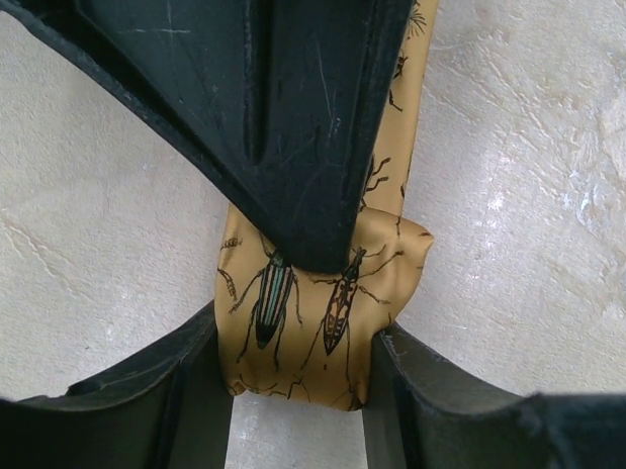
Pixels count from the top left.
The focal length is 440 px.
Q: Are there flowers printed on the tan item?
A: No, insects are printed on it.
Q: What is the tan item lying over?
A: A pale, textured surface.
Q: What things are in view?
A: A tan strip-like item with insect prints, black gripper parts and a pale textured surface.
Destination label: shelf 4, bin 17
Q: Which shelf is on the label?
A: Shelf 4.
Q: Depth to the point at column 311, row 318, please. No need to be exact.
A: ~11 centimetres
